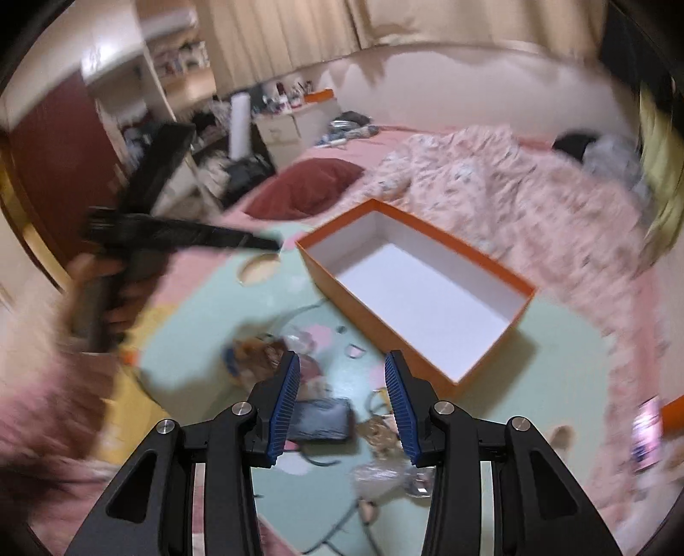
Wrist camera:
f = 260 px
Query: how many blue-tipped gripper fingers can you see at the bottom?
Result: two
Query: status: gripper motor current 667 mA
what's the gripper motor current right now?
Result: 667 mA
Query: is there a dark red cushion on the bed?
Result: yes, there is
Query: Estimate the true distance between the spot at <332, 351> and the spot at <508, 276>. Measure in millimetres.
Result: 198mm
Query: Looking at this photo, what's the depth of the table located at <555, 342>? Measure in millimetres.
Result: 214mm
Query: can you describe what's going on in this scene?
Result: a gripper with blue-tipped fingers is over a mint-green table in what looks like a bedroom. there's an open box with orange edges and a white inside on the table, along with a cluster of small items. on the left a person in pink holds up a black device, and behind the table there's a bed with a pink floral cover.
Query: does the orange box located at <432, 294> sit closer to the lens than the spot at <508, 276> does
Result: nope
